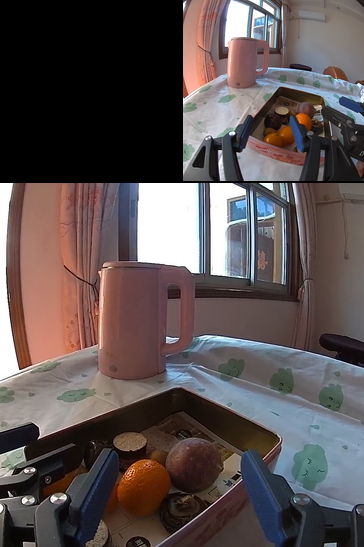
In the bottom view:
What distance separates the tin at pixel (187, 539) from the camera in millimetres?
Answer:
110 millimetres.
What distance separates the spot at pixel (342, 457) from the camera in millimetres?
Answer:
211 millimetres.
What distance separates the spot at pixel (266, 526) from the camera in millimetres?
Answer:
69 millimetres.
What distance separates the spot at pixel (175, 214) from the camera in millimetres?
Answer:
1227 millimetres.
What distance separates the spot at pixel (110, 218) from the camera in millimetres?
Answer:
847 millimetres.
What distance separates the spot at pixel (94, 283) from the camera in millimetres?
Answer:
899 millimetres.
